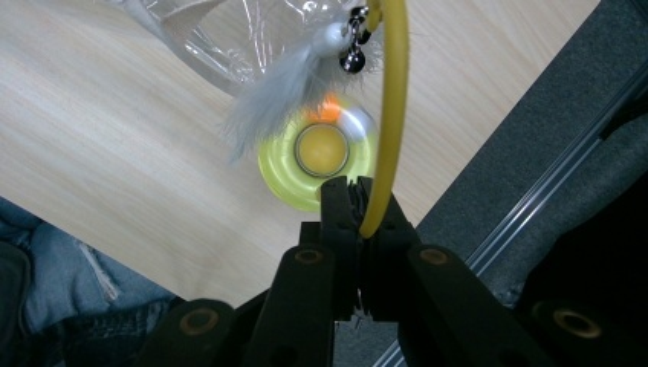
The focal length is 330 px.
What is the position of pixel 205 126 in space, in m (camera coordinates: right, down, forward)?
(-0.128, -0.062, 0.360)

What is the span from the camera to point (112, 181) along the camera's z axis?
1.187 feet

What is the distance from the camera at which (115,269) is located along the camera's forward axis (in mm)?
408

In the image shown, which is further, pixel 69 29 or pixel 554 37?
pixel 554 37

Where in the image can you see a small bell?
(352,60)

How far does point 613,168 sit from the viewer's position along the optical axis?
3.699 feet

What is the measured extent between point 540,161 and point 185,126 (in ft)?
3.743

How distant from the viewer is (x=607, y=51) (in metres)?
1.034

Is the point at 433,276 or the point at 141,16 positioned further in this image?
the point at 141,16

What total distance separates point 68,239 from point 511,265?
4.139 feet

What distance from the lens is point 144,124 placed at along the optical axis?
35.2 cm

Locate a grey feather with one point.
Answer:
(275, 87)

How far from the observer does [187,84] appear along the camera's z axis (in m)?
0.349

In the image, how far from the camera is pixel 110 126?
349 mm

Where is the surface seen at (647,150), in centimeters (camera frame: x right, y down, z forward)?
(110.0, -11.0, 112.2)

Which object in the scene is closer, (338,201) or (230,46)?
(338,201)

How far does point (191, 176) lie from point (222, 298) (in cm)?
15.6

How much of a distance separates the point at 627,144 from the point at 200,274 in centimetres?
139.2

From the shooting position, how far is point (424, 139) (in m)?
0.392
